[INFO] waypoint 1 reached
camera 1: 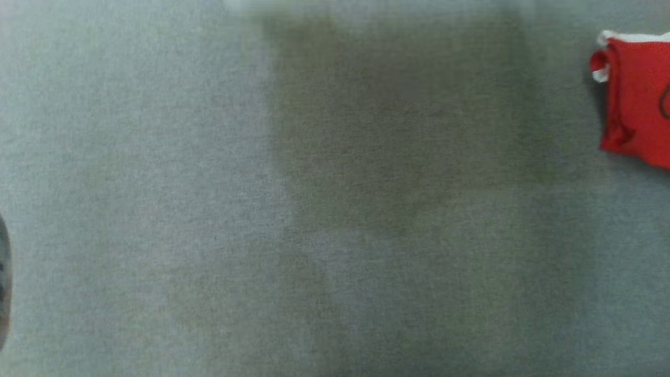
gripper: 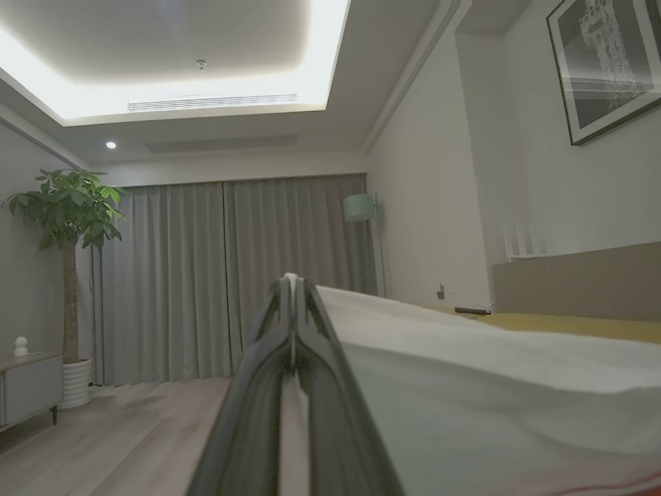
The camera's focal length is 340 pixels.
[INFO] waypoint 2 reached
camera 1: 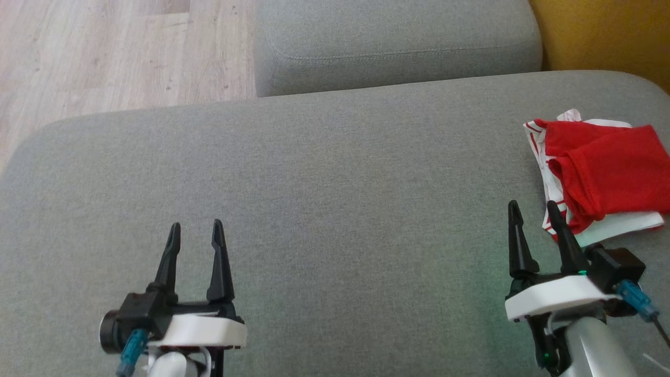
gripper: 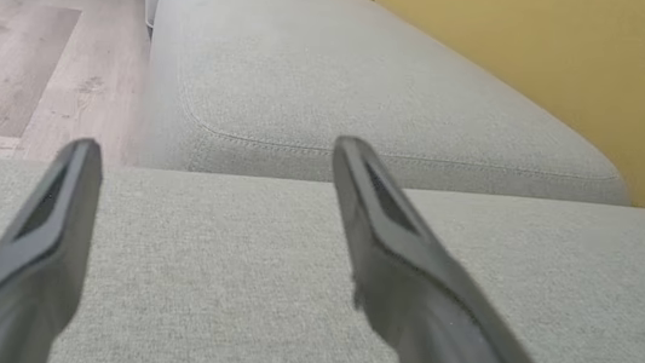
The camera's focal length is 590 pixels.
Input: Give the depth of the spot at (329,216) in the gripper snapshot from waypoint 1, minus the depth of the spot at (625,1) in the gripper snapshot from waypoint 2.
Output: 2.76 m
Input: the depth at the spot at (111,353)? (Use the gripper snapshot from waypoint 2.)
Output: 0.25 m
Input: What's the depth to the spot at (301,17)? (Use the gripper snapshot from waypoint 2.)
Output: 1.04 m
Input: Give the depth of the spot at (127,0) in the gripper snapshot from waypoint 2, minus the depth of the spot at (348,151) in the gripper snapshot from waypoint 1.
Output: -1.29 m
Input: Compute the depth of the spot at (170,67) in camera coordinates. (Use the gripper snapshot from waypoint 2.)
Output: 0.80 m
